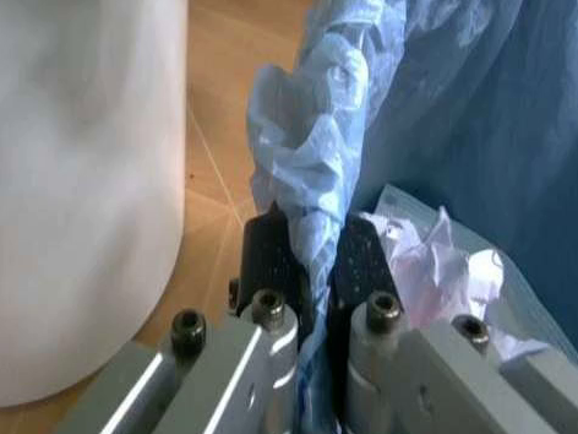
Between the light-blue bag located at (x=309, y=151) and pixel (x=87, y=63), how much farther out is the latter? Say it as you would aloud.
Four inches.
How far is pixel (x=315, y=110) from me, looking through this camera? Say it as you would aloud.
Four inches.
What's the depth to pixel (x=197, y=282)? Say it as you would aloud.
Nineteen inches.
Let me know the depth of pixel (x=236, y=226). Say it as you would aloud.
Twenty-one inches.
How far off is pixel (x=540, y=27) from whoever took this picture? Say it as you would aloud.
Seven inches.
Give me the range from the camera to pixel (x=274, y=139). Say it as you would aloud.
Five inches.
